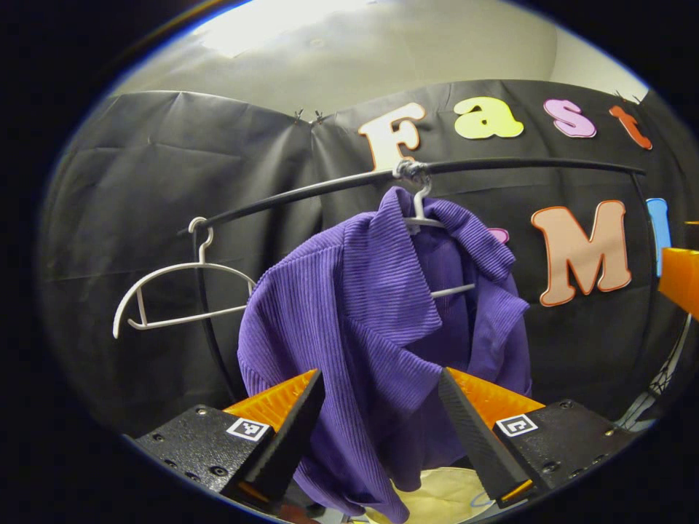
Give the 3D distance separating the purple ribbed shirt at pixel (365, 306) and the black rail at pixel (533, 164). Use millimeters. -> 290 mm
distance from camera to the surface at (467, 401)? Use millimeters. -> 81 mm
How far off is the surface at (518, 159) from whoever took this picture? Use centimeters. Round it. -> 21 cm
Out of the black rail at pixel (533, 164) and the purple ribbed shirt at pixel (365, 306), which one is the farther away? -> The black rail
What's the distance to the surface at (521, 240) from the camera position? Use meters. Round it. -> 0.47 m
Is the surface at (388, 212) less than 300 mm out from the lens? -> Yes
